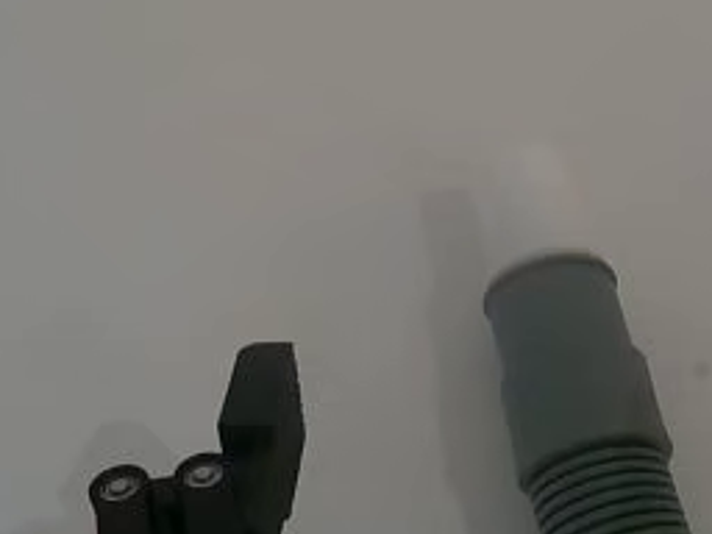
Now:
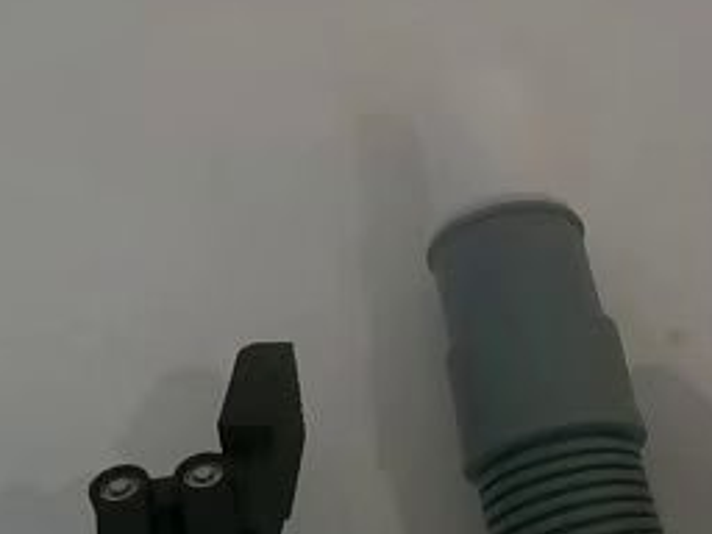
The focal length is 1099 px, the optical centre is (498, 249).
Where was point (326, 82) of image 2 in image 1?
[392, 162]
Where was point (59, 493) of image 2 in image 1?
hidden
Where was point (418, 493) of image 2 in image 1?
[482, 512]
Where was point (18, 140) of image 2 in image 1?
[130, 223]
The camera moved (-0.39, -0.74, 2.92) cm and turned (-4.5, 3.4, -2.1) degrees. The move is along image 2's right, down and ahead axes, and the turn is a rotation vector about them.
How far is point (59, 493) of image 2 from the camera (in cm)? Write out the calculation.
Same point in image 1: hidden, so can't triangulate
Depth by eye ≈ 18.3 cm
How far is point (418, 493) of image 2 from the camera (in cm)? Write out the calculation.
Same point in image 1: (482, 512)
Lens distortion: small
Corrected for the turn = (482, 512) rotated by (4.5, -3.4, 2.1) degrees = (409, 421)
Disparity in y = 421 - 493 = -72 px
Pixels from centre = 421 - 249 = 172 px
Depth = (focal length × move down - pixels from centre × move ahead) / disparity = (1099 × (-0.74) - 172 × 2.92) / (-72) = (-813.26 - 502.24) / (-72) = -1315.5 / (-72) = 18.3 cm
